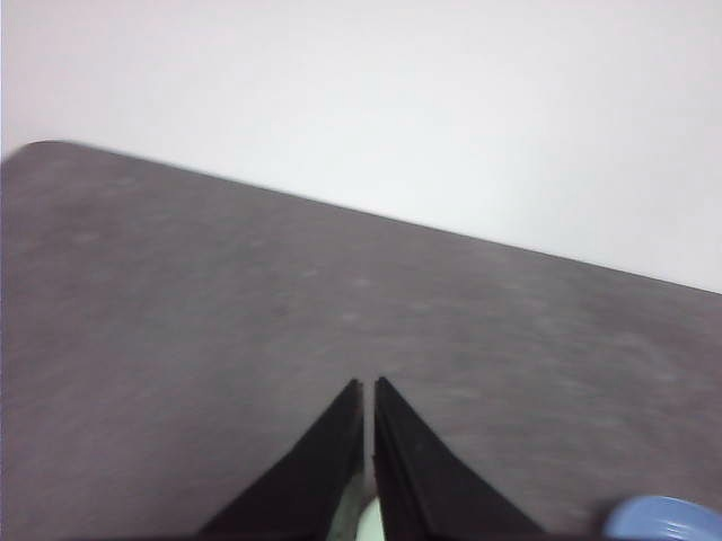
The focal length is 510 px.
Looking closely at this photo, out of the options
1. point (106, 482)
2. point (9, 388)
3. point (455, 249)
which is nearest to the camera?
point (106, 482)

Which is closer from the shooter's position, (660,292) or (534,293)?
(534,293)

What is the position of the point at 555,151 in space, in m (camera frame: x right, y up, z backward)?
(0.281, 0.181, -0.776)

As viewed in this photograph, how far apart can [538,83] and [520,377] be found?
40.9 centimetres

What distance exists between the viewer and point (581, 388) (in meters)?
0.589

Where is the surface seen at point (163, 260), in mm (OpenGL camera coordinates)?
(-221, 11, -550)

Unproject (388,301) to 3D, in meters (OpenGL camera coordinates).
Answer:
(0.023, -0.037, -0.615)

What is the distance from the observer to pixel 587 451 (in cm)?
50.5

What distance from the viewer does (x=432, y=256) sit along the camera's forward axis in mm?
749

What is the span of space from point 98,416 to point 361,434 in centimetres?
34.0

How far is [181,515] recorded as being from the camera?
336 mm

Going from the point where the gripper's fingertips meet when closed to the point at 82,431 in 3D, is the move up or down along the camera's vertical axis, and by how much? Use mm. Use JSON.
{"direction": "down", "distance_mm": 83}

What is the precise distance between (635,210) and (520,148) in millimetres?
243

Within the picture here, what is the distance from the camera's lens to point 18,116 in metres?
0.666

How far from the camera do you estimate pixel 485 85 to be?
0.708 m

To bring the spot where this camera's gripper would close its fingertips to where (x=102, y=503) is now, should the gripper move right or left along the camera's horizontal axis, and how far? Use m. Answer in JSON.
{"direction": "left", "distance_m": 0.171}

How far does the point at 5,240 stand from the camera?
50.2 centimetres

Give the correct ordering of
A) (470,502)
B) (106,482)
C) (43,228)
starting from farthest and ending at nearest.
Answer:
(43,228)
(106,482)
(470,502)

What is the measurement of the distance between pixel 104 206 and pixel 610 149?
0.708 m

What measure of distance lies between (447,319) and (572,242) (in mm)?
374

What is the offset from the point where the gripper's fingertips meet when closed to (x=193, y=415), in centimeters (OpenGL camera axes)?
(-13.9, -8.3, -27.9)

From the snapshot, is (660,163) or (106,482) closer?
(106,482)

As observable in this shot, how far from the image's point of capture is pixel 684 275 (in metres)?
0.941

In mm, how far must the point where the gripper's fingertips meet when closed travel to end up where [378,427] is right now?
23

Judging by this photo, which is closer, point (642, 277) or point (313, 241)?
point (313, 241)

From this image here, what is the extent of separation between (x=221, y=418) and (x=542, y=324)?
44.2 cm

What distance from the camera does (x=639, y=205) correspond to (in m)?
0.846
